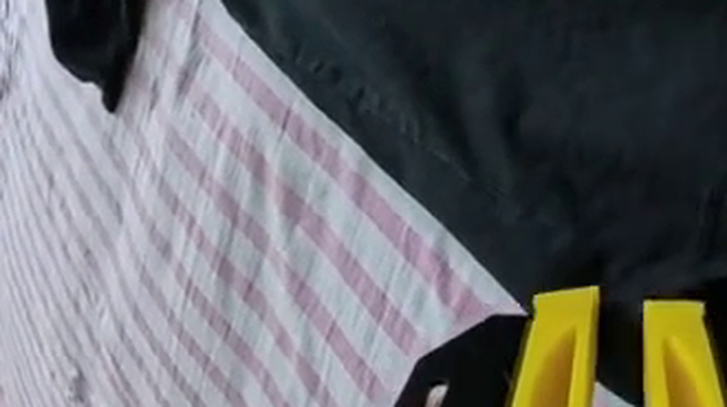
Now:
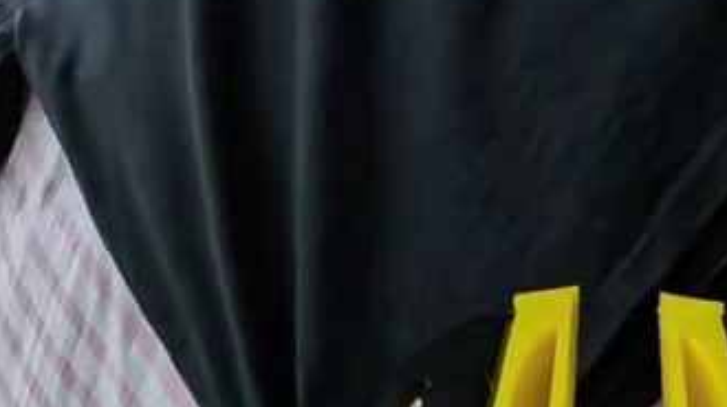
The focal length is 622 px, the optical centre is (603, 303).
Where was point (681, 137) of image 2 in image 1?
out of view
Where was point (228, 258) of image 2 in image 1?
[408, 111]
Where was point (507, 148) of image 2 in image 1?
out of view
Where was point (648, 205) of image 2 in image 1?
out of view
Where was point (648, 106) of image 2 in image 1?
out of view
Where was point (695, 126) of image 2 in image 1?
out of view
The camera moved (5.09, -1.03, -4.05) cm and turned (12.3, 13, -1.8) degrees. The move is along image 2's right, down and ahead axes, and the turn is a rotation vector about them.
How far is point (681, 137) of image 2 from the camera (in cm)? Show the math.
Same point in image 1: out of view, so can't triangulate
Depth ≈ 22.8 cm
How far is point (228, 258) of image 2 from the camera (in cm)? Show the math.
Same point in image 1: (408, 111)
Lens distortion: too large to triangulate
Depth ≈ 28.1 cm
